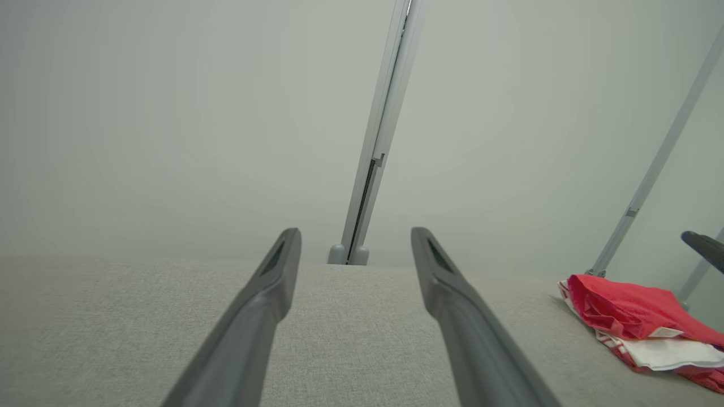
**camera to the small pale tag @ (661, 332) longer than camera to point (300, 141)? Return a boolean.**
false

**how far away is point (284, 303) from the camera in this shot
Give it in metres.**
Maybe 0.083 metres.

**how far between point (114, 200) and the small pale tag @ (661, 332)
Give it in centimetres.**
I get 97.9 centimetres.

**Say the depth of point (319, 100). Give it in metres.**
Somewhere near 0.606 metres.

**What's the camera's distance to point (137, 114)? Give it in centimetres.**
Roughly 52.5 centimetres from the viewpoint.

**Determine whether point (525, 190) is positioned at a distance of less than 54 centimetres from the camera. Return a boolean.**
false

